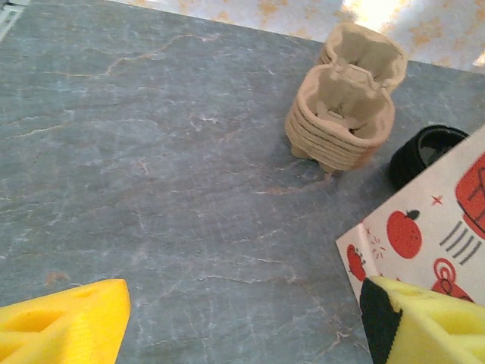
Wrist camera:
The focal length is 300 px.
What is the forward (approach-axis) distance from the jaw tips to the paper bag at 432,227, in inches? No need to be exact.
4 in
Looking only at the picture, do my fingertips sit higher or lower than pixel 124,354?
Higher
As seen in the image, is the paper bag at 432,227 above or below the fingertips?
Above
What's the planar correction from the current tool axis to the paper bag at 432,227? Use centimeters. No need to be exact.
Right: 13 cm, then down: 4 cm
